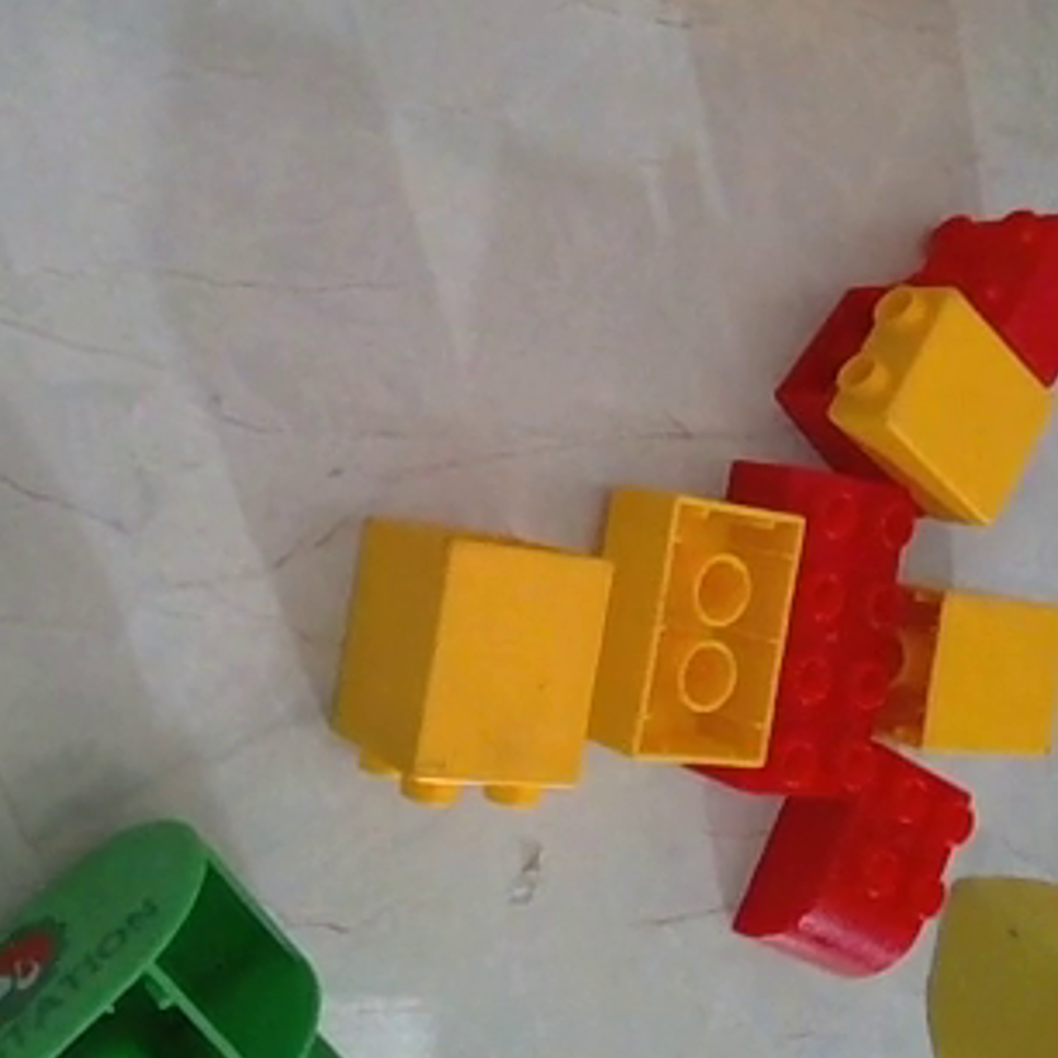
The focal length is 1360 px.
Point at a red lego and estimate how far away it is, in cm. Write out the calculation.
Pixel: (845, 886)
Opposite edges: (816, 962), (903, 758)
Size in the image = √((903 − 816)² + (962 − 758)²) = 222 px
Actual size ≈ 4.6 cm
Distance = focal length × actual size / size in the image = 1360 × 4.6 / 222 = 28.2 cm
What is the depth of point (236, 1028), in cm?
19.9
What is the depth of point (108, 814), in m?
0.220
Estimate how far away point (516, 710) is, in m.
0.218
